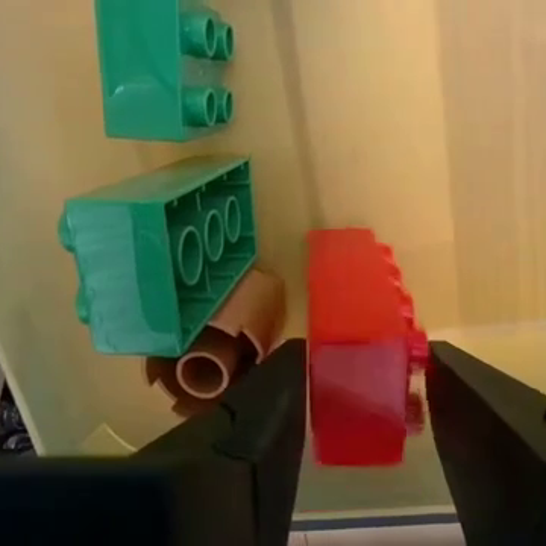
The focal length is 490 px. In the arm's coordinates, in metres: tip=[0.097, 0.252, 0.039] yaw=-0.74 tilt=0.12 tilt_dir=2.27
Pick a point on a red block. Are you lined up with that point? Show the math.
Red block: at (361, 317)
Spot straight below the gripper: (370, 358)
Offset right in the picture: about -0.002 m
Offset up in the picture: about 0.014 m
Picture right, in the arm's axes = (cos(yaw), sin(yaw)) = (cos(-0.74), sin(-0.74)) = (0.738, -0.674)
Picture up, in the arm's axes = (-sin(yaw), cos(yaw)) = (0.674, 0.738)
Move = offset right * picture right + offset up * picture up = -0.002 * (0.738, -0.674) + 0.014 * (0.674, 0.738) = (0.008, 0.012) m
Goal = tip + move = (0.097, 0.252) + (0.008, 0.012) = (0.105, 0.264) m
Length of the move = sqrt(0.008^2 + 0.012^2) = 0.014 m
Lined up (within 0.02 m)? 0.014 < 0.02, so yes
